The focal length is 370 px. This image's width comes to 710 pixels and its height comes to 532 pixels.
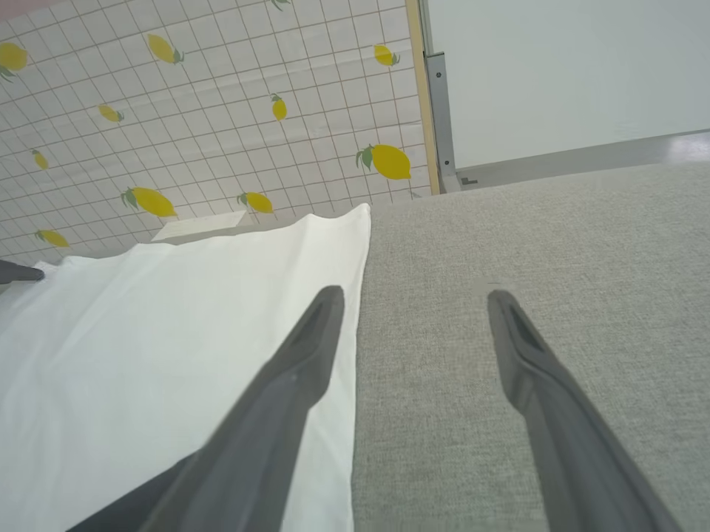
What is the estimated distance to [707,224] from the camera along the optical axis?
214 mm

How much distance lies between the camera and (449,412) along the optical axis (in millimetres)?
159

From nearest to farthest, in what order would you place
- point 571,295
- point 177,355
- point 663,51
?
point 571,295
point 177,355
point 663,51

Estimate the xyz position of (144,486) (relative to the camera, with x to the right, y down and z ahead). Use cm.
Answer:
(-8.8, 9.3, 16.0)

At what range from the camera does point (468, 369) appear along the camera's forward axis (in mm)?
172

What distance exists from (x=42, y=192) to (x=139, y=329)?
90.4cm

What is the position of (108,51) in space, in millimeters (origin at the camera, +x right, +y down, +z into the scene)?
(-446, -390, 693)

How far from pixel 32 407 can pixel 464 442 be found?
0.785ft

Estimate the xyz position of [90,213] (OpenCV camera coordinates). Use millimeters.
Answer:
(-629, -125, 933)

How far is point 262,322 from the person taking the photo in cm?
22.6

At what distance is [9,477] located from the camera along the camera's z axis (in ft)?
0.61

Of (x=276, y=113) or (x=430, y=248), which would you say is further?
(x=276, y=113)

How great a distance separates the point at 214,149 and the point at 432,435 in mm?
780

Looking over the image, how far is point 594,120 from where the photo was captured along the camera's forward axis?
794 mm

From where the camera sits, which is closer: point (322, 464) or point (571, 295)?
point (322, 464)

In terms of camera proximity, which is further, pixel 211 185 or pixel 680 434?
pixel 211 185

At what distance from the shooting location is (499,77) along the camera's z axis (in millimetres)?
770

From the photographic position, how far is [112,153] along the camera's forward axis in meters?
0.82

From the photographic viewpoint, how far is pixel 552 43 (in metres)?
0.71

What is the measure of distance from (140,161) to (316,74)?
438 millimetres

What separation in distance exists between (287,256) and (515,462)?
20.1 cm

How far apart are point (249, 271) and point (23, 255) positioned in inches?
43.68

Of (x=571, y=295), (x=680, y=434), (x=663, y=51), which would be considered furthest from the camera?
(x=663, y=51)
